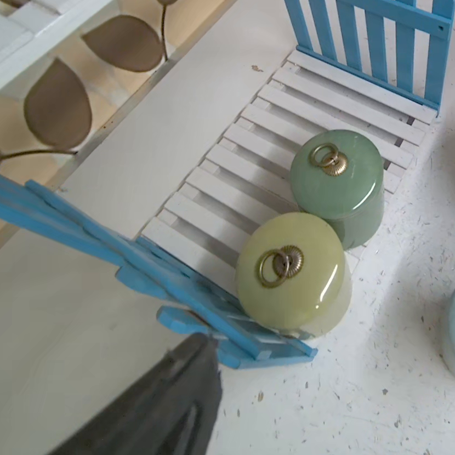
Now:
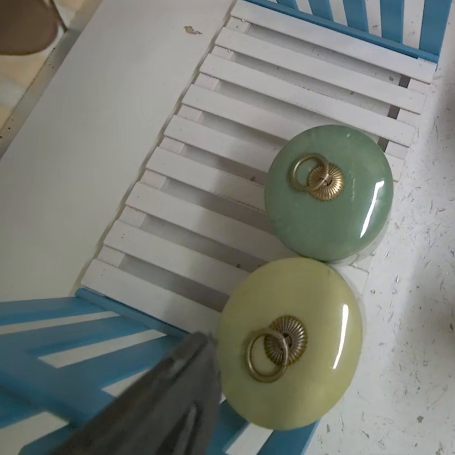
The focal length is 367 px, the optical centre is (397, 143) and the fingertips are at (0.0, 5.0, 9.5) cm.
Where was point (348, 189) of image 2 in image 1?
[349, 170]
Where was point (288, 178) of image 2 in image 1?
[308, 157]
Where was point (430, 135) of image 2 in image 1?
[425, 164]
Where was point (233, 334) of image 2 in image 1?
[252, 253]
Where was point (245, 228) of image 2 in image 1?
[270, 211]
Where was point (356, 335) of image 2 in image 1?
[341, 283]
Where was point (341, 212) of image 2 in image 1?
[342, 185]
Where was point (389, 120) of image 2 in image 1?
[394, 147]
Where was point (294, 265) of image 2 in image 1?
[303, 216]
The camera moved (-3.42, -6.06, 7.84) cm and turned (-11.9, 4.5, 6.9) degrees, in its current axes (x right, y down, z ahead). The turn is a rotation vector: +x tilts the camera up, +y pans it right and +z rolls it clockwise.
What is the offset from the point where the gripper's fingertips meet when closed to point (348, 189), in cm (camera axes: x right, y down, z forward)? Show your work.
In image 1: (349, 170)
Lens distortion: small
Corrected for the turn = (349, 170) rotated by (11.9, -4.5, -6.9) degrees = (318, 101)
Disparity in y = 101 - 189 = -88 px
Pixels from centre = 101 - 143 = -42 px
Depth = (focal length × move down - pixels from centre × move ahead) / disparity = (367 × (-6.06) - (-42) × 7.84) / (-88) = (-2224.02 - (-329.28)) / (-88) = -1894.74 / (-88) = 21.5 cm
Right of the camera ≈ -2.9 cm
Down from the camera ≈ 2.5 cm
From the fingertips = (right, down, depth) - fingertips = (-2.9, 2.5, 21.5) - (0.0, 5.0, 9.5) = (-2.9, -2.5, 12.0) cm
Between the fingers? no
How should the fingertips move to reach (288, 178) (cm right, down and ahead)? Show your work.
In image 1: (308, 157)
Lens distortion: small
Corrected for the turn = (308, 157) rotated by (11.9, -4.5, -6.9) degrees = (273, 93)
Disparity in y = 93 - 178 = -85 px
Pixels from centre = 93 - 143 = -50 px
Depth = (focal length × move down - pixels from centre × move ahead) / disparity = (367 × (-6.06) - (-50) × 7.84) / (-85) = (-2224.02 - (-392)) / (-85) = -1832.02 / (-85) = 21.6 cm
Right of the camera ≈ -6.4 cm
Down from the camera ≈ 1.9 cm
From the fingertips = (right, down, depth) - fingertips = (-6.4, 1.9, 21.6) - (0.0, 5.0, 9.5) = (-6.4, -3.1, 12.1) cm
Between the fingers? no
